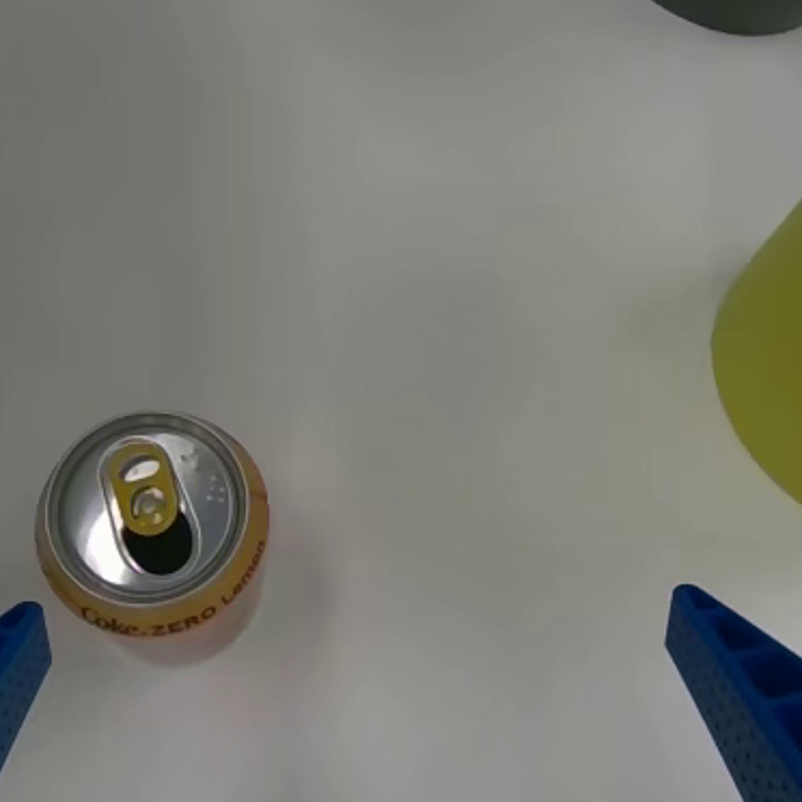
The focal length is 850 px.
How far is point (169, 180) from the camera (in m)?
0.42
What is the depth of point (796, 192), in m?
0.49
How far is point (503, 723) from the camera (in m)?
0.35
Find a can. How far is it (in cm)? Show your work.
Position in the image: (134, 527)
Opposite edges: (37, 520), (267, 531)
Apparent size = √((267 − 37)² + (531 − 520)²) = 230 px
Actual size ≈ 6.4 cm
Depth = focal length × actual size ÷ apparent size = 850 × 6.4 ÷ 230 = 23.7 cm
